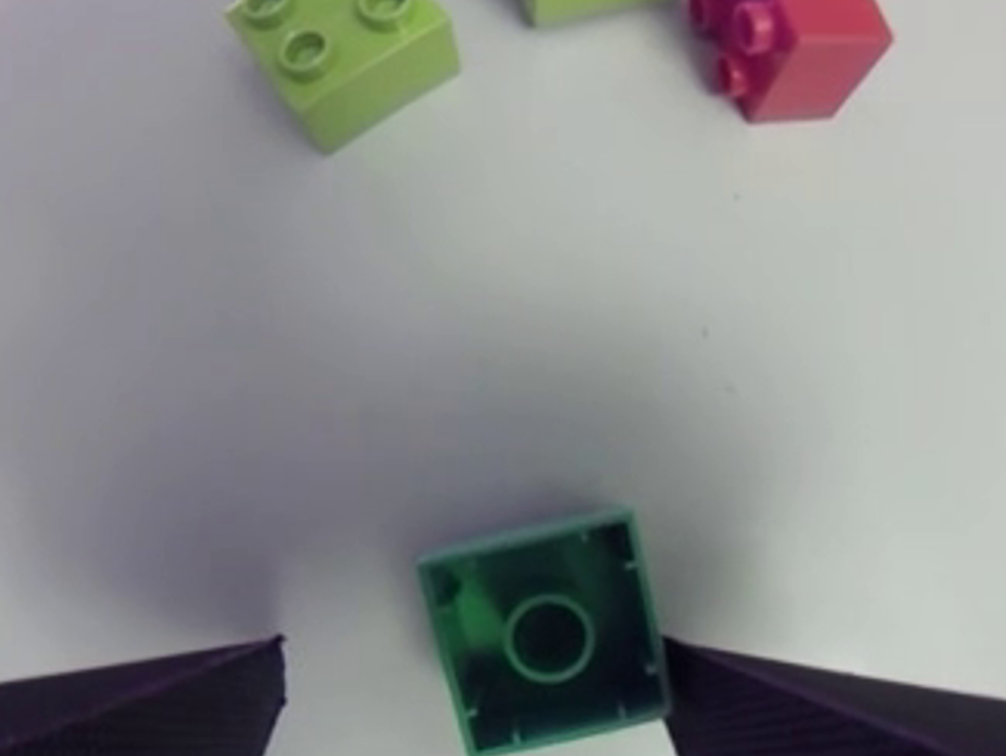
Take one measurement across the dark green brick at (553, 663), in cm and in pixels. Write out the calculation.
True size ~ 3.2 cm
Edges: (523, 536), (571, 738)
Apparent size = sqrt((571 - 523)**2 + (738 - 536)**2) = 208 px
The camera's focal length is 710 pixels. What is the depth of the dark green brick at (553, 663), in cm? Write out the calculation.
Depth = focal length * true size / apparent size = 710 * 3.2 / 208 = 10.9 cm
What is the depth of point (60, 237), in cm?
12.7
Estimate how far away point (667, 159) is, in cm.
11.8
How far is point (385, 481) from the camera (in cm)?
12.3
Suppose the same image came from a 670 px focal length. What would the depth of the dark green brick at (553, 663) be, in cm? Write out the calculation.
Depth = focal length * true size / apparent size = 670 * 3.2 / 208 = 10.3 cm
